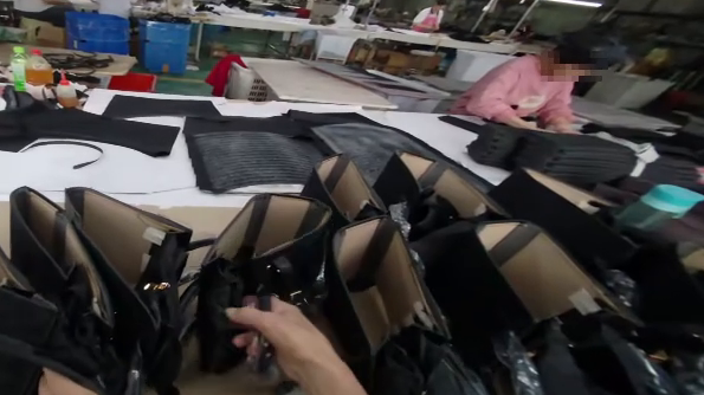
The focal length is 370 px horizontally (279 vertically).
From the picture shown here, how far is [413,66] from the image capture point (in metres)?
7.963

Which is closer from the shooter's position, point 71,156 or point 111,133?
point 71,156

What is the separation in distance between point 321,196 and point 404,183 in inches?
8.57

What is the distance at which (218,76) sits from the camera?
7.536 ft

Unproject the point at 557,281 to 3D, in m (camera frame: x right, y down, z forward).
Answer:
(0.262, 0.149, 0.683)

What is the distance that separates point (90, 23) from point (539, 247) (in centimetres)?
411.8

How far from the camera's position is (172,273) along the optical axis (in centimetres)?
38.7

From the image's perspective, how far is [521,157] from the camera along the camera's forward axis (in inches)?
59.60

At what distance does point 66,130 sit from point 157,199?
48.4 centimetres

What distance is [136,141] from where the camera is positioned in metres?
0.923

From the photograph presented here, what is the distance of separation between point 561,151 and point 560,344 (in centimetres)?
102.1

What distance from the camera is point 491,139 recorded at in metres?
1.566

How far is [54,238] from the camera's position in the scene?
377mm

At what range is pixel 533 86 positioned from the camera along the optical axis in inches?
91.74

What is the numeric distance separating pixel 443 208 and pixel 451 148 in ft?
3.296

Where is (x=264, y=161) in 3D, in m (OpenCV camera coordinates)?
(-0.241, -0.134, 1.029)

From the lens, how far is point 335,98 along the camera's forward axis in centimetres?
188.2

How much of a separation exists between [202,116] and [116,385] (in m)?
1.143

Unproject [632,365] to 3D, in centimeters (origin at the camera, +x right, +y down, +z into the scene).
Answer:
(28.6, 24.4, 59.2)
